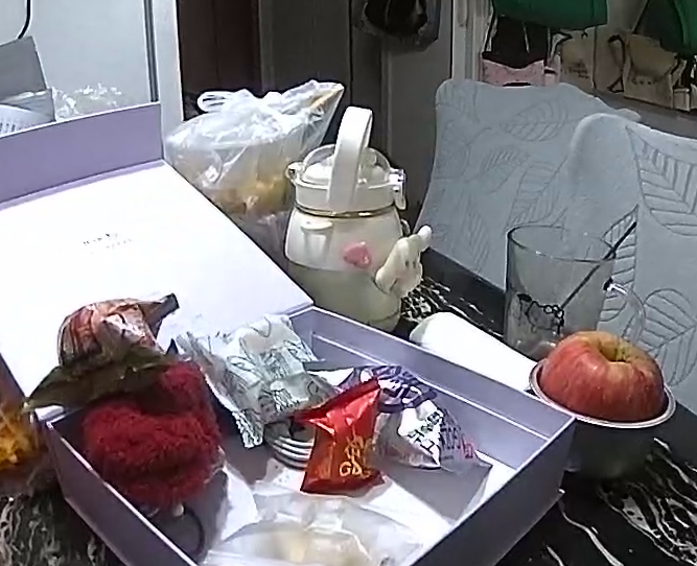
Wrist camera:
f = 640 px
So how far away from us is the spot at pixel [92, 218] in this picture (centimeters)?
48.2cm
How far away from the viewer does the spot at pixel [20, 531] sit (centimeters)?
32.7cm
What's the distance to the spot at pixel [674, 186] from the camera position (centimeters)?
61.3cm
